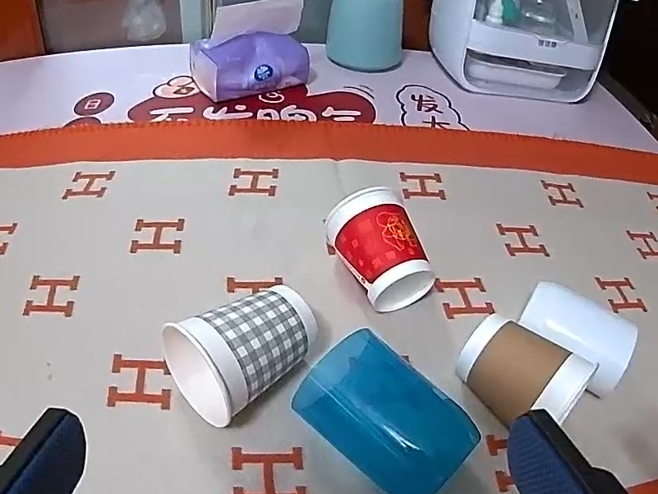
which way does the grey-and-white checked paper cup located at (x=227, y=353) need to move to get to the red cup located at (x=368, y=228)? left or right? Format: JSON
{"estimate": "right"}
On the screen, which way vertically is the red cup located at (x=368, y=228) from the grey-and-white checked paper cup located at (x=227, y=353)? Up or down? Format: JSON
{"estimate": "up"}
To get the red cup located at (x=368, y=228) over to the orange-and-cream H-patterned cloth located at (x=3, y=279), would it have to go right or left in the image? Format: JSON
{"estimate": "left"}
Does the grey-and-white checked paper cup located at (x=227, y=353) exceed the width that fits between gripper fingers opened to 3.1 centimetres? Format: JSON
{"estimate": true}
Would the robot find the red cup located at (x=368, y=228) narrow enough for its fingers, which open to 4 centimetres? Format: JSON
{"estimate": false}
